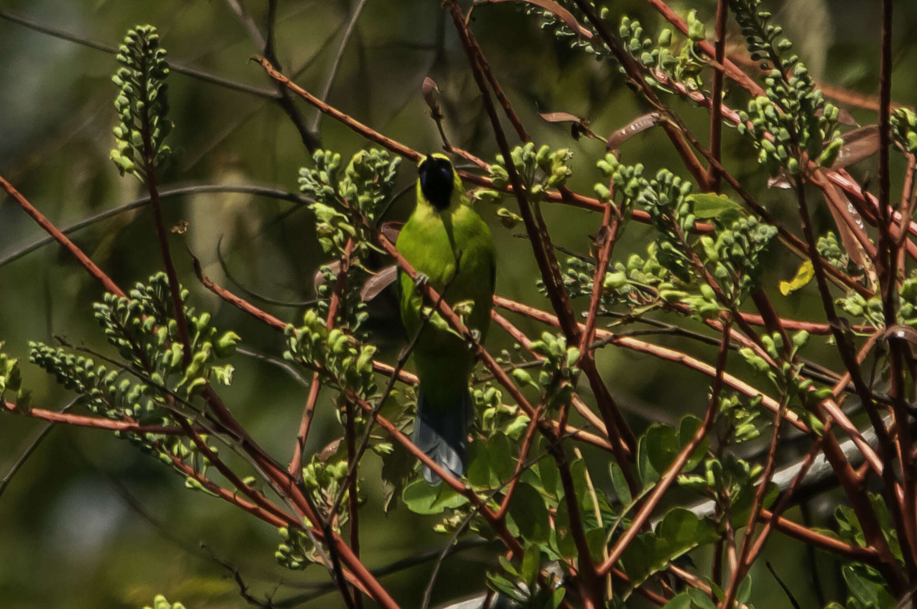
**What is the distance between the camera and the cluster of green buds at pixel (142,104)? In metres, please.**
0.756 m

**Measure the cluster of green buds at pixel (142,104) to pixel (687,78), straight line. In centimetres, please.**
35.3 cm

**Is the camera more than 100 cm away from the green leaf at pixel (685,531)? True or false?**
False

